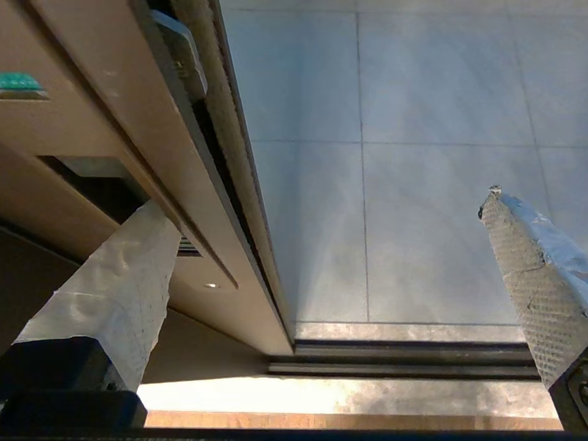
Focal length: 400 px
I'd like the distance from the camera to the floor track at 403,359. (in centimetres) Reply in plain English.
Answer: About 108.2 centimeters.
What depth would a depth sensor at the camera report for pixel 375,21 (centimetres)? Reply in plain English.
Answer: Roughly 149.2 centimeters.
Which object, pixel 384,230 or pixel 537,53, has more distance to the camera? Reply in plain English.
Answer: Probably pixel 537,53.
Estimate how far from the lens pixel 394,353 is. (in centimetres) Reply in plain English.
Answer: It's roughly 108.5 centimeters from the lens.
Let me know the depth of pixel 558,70. (in centimetres) Reply in plain English.
Answer: Its depth is about 141.0 centimeters.
